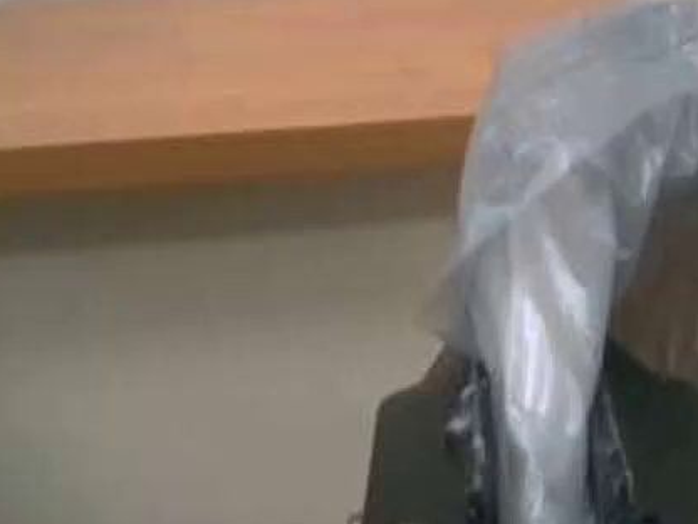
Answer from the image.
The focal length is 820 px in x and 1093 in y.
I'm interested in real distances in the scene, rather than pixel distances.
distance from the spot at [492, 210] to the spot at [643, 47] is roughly 1.6 in
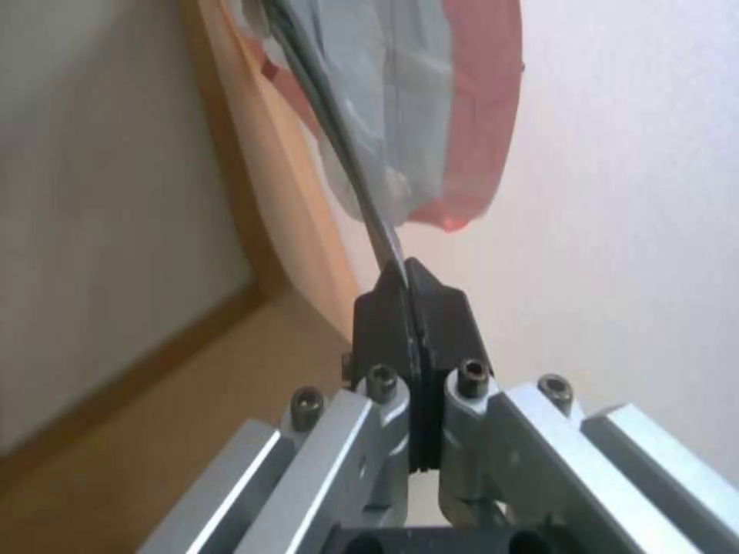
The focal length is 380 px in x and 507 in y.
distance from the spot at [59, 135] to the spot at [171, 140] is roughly 3.2 in
